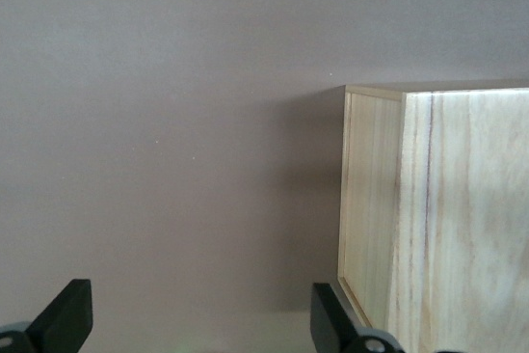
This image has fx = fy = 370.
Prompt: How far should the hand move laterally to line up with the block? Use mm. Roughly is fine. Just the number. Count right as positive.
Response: 255

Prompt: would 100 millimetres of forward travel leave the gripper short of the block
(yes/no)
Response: yes

